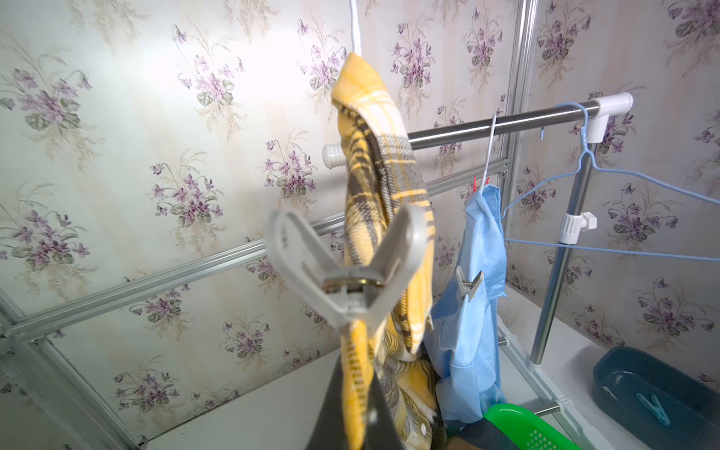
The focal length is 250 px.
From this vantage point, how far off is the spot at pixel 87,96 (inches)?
About 15.4 inches
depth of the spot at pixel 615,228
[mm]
About 628 millimeters
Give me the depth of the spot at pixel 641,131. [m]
About 0.544 meters
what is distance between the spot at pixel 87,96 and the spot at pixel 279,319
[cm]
About 55.6 centimeters
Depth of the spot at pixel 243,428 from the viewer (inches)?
About 23.5 inches
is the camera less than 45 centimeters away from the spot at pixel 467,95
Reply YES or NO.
NO
